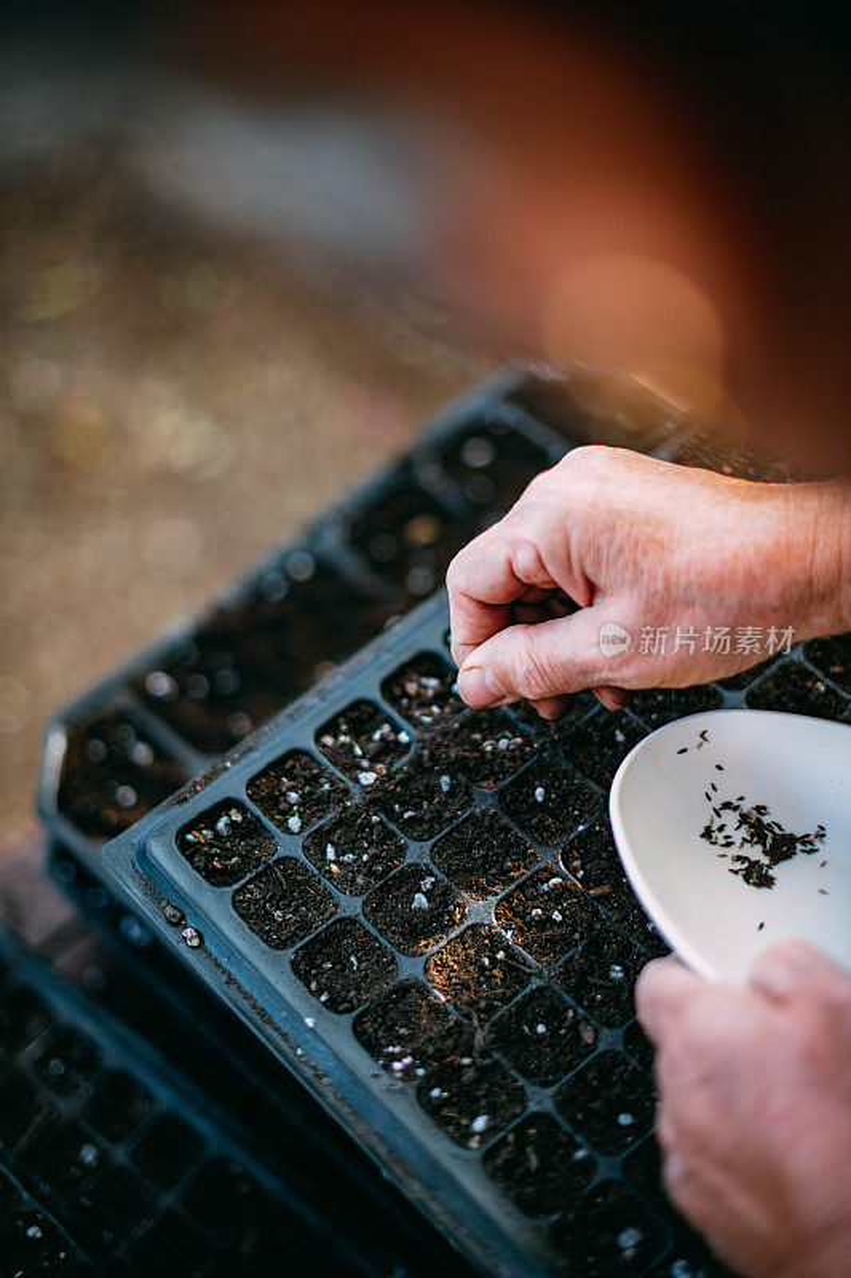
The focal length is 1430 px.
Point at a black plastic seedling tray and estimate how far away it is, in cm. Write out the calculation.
Location: (321, 599)
Edge pixels: (43, 815), (623, 379)
Size in pixels = sqrt((623 - 43)^2 + (815 - 379)^2) = 726 px
True size ≈ 32.0 cm
Distance = focal length * true size / size in pixels = 1430 * 32.0 / 726 = 63.0 cm
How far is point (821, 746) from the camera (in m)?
0.452
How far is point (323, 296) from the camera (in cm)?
81.6
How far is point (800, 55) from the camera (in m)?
0.839
